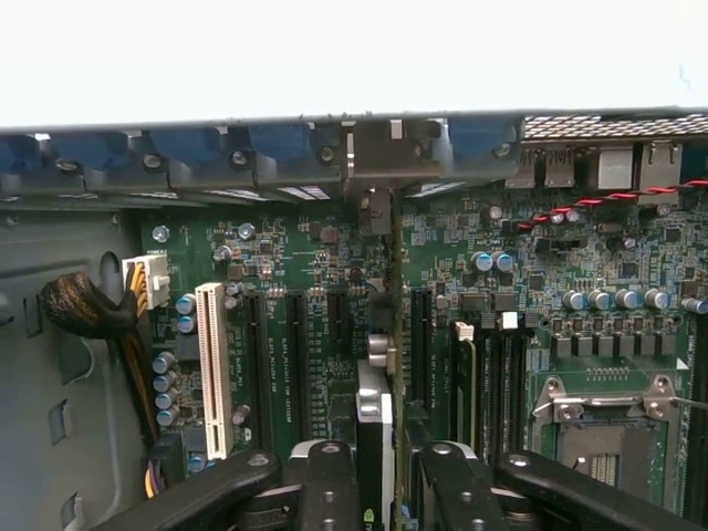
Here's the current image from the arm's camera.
- What's the camera depth reading for the processor socket seen at (603, 426)? Measure in cm.
- The processor socket seen at (603, 426) has a depth from the camera of 22.1 cm.
- Need depth of the gpu seen at (374, 413) from the camera. Measure in cm.
- The distance between the lens and the gpu seen at (374, 413) is 13.5 cm.
- Is the point at (705, 440) at less than 10 cm from the camera? True or false?
- False.
- Distance, the gpu seen at (374, 413) to the point at (341, 346)? Measure in cm.
- A string stretched from the gpu seen at (374, 413) to the point at (341, 346) would measure 8.4 cm.
- What is the depth value of the point at (326, 507)? Measure in cm.
- The point at (326, 507) lies at roughly 7.8 cm from the camera.
